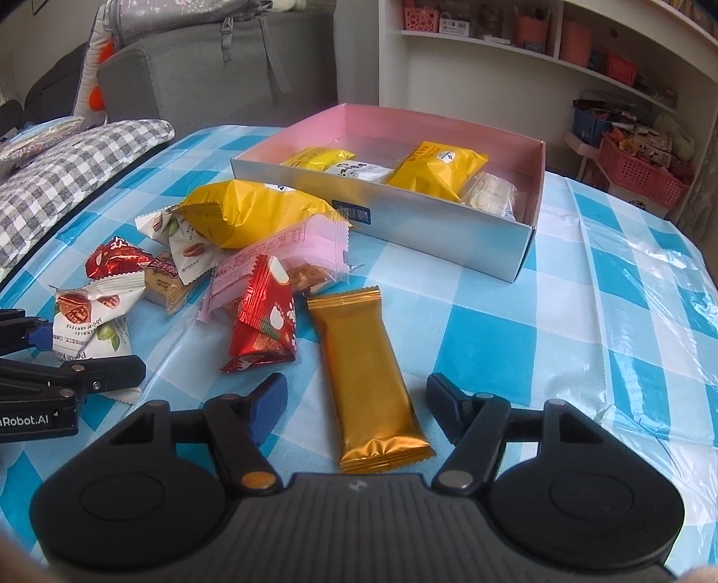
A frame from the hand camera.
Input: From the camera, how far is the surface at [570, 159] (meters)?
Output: 1.018 metres.
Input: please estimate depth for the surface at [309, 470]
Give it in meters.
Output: 0.135 metres.
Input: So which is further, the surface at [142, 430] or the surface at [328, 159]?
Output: The surface at [328, 159].
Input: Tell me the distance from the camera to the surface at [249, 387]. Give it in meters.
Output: 0.167 metres.
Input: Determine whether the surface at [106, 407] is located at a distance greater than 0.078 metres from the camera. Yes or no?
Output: Yes.
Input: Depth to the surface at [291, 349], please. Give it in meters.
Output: 0.164 metres.
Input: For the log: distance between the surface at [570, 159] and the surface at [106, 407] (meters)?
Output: 1.458 metres.
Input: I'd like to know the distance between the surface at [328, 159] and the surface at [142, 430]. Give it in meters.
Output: 0.281 metres.
